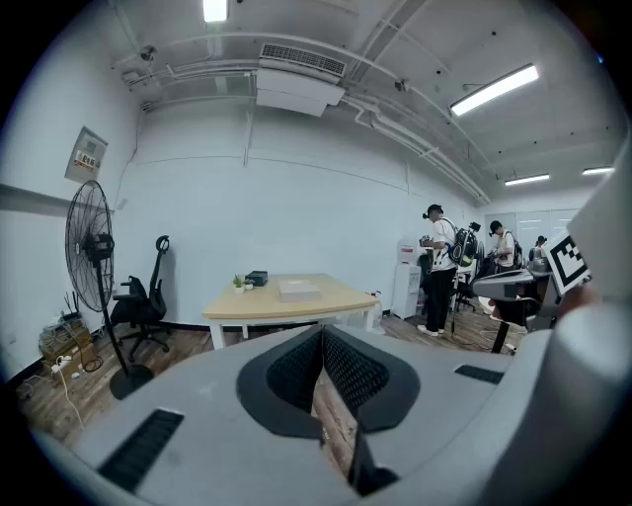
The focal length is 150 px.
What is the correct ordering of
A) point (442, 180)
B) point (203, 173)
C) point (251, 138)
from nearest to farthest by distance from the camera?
point (203, 173), point (251, 138), point (442, 180)

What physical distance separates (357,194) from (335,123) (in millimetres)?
1170

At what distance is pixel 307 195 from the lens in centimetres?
171.6

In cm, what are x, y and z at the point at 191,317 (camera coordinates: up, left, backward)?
(-75.5, 146.8, -132.8)

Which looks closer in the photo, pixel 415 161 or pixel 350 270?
pixel 350 270

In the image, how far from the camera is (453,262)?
147.4 centimetres

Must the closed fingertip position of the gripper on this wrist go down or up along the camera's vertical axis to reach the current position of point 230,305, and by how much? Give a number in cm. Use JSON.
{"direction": "down", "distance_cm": 21.7}

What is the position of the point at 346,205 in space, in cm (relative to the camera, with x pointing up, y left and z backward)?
(61.5, -35.6, -188.1)

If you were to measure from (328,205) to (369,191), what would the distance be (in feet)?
2.318

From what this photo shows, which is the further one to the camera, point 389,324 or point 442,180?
point 442,180

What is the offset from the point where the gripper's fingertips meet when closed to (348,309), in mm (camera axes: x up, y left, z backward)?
(-270, -156, -687)

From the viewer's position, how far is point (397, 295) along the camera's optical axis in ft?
6.858

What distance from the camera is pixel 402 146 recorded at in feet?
7.387

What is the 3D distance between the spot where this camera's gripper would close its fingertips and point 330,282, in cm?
125.2

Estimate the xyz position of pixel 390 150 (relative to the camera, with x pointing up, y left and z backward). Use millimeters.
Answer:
(1756, -1238, -2148)

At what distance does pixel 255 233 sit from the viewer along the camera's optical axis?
1547mm

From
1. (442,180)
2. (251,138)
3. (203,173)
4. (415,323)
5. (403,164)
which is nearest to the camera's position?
(203,173)

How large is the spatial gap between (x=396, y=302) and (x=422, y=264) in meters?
0.752

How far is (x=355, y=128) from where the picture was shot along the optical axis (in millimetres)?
1923

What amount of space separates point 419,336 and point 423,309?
78.7 cm

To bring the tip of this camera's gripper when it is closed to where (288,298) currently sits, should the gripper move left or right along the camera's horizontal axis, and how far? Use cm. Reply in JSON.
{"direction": "left", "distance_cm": 17.3}

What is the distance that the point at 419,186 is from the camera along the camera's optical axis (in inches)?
93.50

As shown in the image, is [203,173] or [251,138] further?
[251,138]

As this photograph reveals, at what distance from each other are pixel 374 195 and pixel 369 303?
172.5 centimetres

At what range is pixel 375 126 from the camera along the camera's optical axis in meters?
1.525

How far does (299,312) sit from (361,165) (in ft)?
6.995

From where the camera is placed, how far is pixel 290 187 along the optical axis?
164.9 cm
